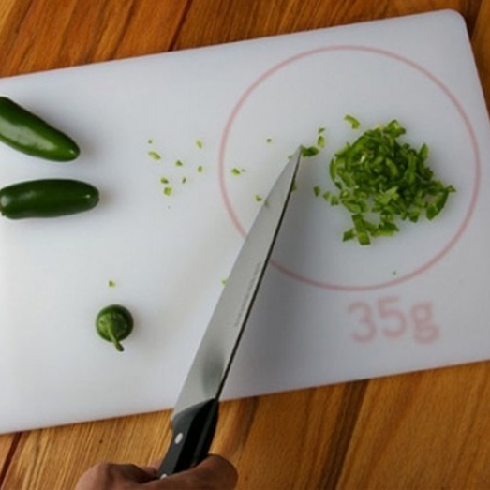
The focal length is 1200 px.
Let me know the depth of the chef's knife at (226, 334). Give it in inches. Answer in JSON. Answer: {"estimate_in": 29.5}
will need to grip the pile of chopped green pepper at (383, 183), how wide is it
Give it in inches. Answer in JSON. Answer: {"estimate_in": 3.2}
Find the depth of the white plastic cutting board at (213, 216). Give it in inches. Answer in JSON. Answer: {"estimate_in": 31.5}
